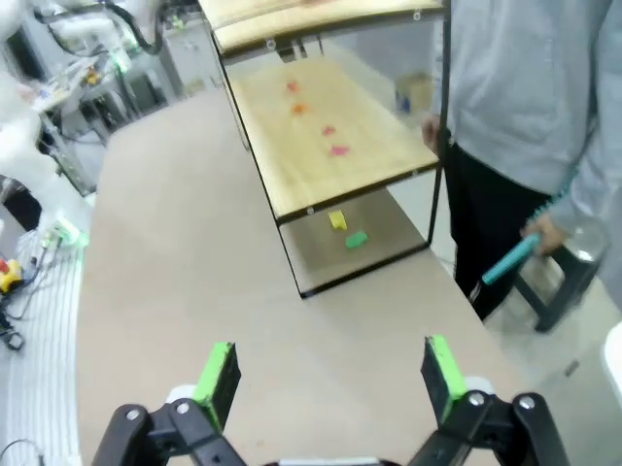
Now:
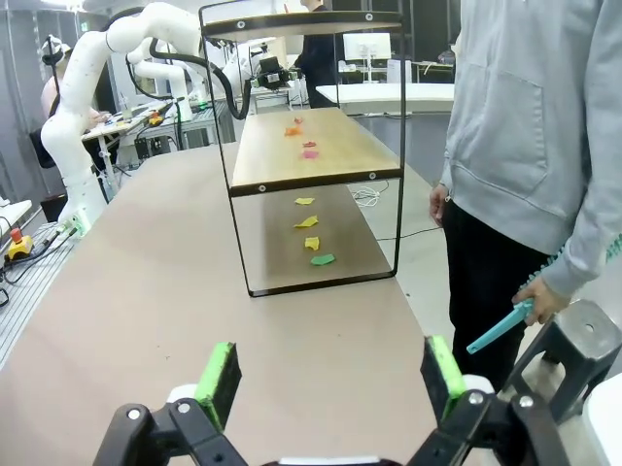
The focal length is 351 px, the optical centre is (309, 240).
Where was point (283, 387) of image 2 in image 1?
[370, 387]
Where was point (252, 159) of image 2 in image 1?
[277, 164]
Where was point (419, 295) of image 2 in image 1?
[404, 201]
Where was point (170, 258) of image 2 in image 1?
[196, 267]
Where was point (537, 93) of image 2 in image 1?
[548, 48]
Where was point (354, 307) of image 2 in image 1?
[403, 288]
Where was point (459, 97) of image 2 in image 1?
[456, 37]
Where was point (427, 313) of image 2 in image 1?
[415, 218]
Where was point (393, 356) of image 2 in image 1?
[451, 334]
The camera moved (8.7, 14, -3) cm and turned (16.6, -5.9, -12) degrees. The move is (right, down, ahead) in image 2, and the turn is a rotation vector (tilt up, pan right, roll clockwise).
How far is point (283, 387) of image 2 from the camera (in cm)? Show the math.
Match in image 1: (370, 387)
Lens distortion: too large to triangulate
Depth: about 34.5 cm
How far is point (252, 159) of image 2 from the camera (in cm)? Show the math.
Match in image 1: (277, 164)
Lens distortion: small
With the camera's turn undone = (277, 164) rotated by (-16.6, 5.9, 12) degrees = (319, 265)
Parallax in y = 265 - 159 = 106 px
Pixels from centre = 265 - 240 = 25 px
Depth = (focal length * move down - pixels from centre * move ahead) / parallax = (351 * 14 - 25 * (-3)) / 106 = (4914 - (-75)) / 106 = 4989 / 106 = 47.1 cm
